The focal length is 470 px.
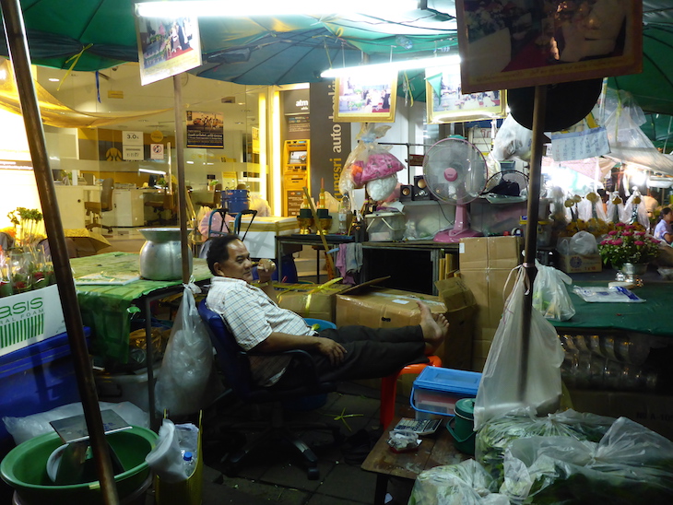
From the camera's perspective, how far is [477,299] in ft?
12.6

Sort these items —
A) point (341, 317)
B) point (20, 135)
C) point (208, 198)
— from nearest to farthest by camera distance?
1. point (341, 317)
2. point (20, 135)
3. point (208, 198)

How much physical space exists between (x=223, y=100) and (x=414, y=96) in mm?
5641

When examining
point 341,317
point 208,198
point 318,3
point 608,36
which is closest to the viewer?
point 608,36

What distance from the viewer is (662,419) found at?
212 cm

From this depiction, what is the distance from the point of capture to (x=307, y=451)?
2.55m

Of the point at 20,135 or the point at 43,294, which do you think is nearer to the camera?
the point at 43,294

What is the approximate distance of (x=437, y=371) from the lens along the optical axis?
2.32 meters

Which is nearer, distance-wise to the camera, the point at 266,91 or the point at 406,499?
the point at 406,499

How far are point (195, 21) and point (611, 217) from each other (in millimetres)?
9086

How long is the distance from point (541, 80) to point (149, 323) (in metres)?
2.18

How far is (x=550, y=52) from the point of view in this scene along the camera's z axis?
139cm

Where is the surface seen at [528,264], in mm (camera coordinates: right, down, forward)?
(655, 42, 1595)

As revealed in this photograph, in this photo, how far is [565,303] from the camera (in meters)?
2.08

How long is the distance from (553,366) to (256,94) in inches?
388

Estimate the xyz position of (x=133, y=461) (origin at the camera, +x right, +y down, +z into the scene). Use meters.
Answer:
(-0.75, 0.77, 1.72)

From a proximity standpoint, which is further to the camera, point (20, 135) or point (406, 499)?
point (20, 135)

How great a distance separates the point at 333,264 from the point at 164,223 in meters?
9.62

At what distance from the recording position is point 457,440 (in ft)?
6.09

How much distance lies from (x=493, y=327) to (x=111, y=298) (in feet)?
9.23

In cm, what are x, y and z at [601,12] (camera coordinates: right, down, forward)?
(75, -68, 133)

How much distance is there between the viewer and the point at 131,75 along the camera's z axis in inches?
413

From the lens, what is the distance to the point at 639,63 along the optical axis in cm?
129
